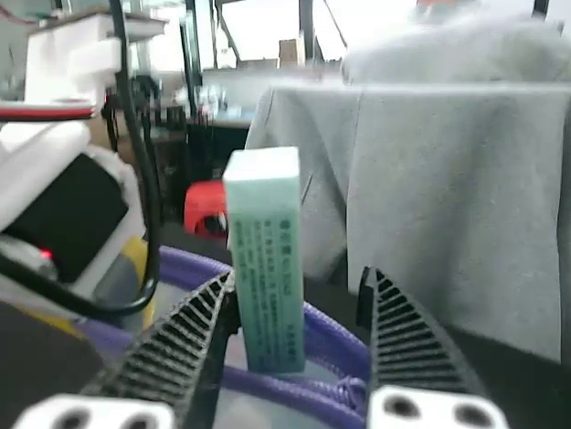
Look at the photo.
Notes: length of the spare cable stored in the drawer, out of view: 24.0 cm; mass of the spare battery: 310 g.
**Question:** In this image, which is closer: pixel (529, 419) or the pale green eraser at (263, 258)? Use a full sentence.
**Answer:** Depth-wise, of pixel (529, 419) and the pale green eraser at (263, 258), the nearer is the pale green eraser at (263, 258).

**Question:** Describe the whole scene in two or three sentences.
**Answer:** A gripper with two dark ridged fingers reaches toward an upright pale green box printed with small dark characters. Behind it are a purple mesh-like rim, a grey cloth draped over something, and white and black equipment with a black cable on the left. Bright windows fill the blurry background of the room.

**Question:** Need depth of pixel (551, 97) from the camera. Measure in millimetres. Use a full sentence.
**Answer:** From where the picture was taken, pixel (551, 97) is about 437 mm away.

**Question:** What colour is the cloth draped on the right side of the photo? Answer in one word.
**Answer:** Grey

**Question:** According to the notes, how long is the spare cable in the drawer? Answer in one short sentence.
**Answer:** The spare cable is 24.0 cm long.

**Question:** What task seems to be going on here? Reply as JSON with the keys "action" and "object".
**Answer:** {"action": "picking up or placing", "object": "small upright printed box"}

